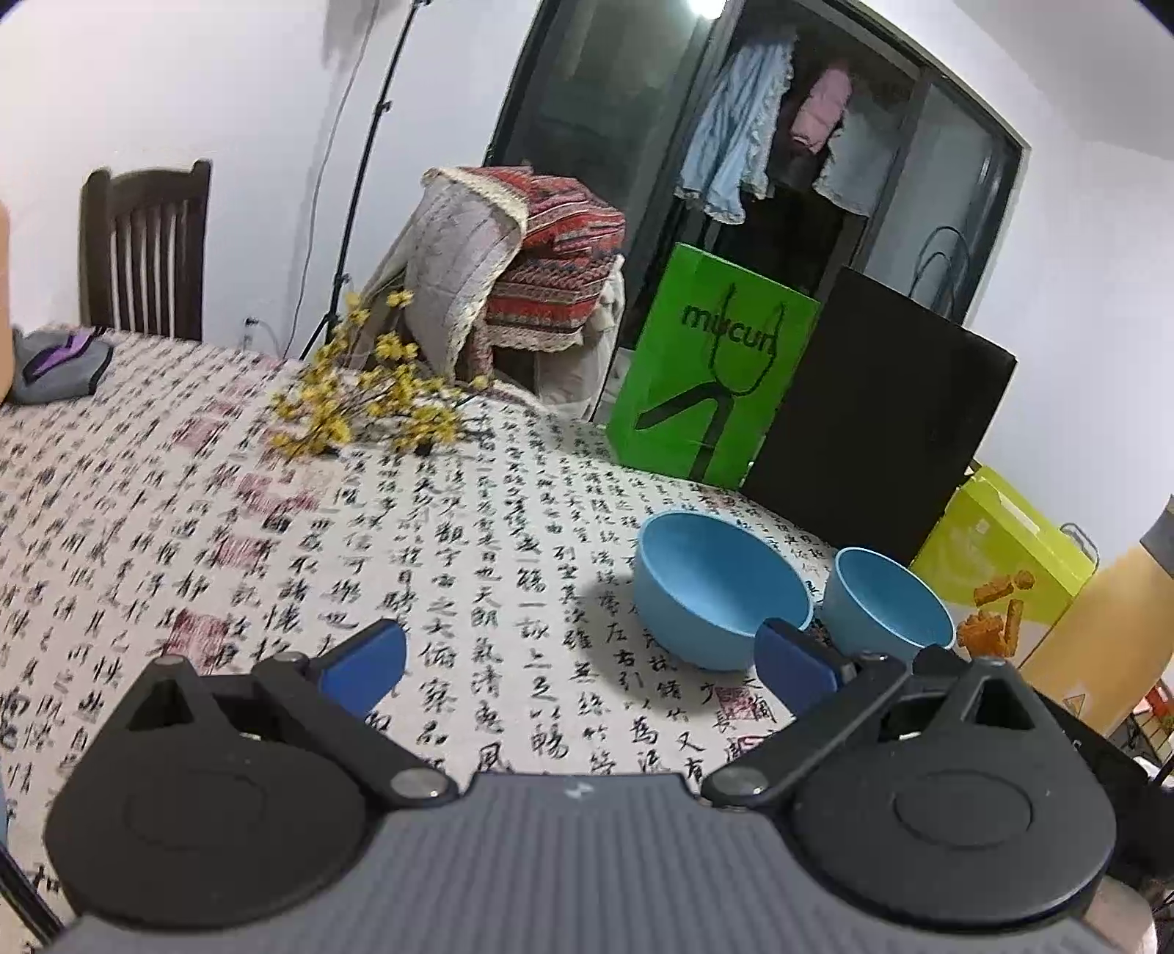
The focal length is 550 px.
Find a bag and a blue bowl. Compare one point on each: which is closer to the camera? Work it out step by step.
Bag: pixel (723, 339), depth ≈ 61.7 cm
Blue bowl: pixel (706, 581), depth ≈ 48.7 cm
Comparison: 48.7 < 61.7
Answer: blue bowl
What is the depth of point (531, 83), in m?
1.586
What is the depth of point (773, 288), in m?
0.594
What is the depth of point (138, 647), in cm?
25.4
